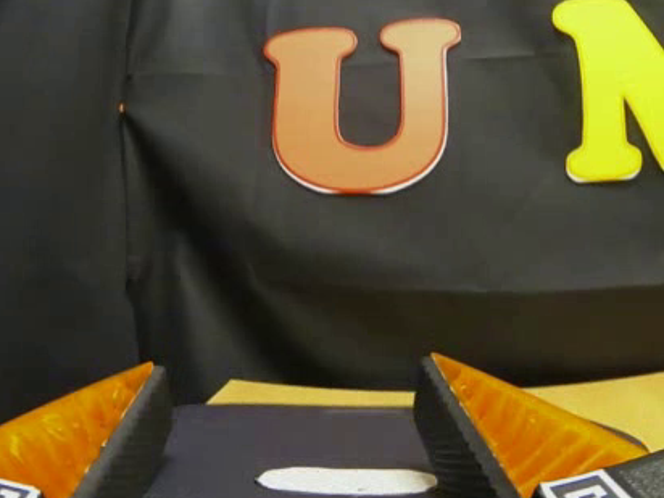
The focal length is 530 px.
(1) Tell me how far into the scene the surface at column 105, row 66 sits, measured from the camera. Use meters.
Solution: ~0.801 meters
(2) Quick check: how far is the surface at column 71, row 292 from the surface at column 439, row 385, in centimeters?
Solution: ~80.7 centimeters
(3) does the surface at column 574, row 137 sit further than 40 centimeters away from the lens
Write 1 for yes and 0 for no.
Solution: 1
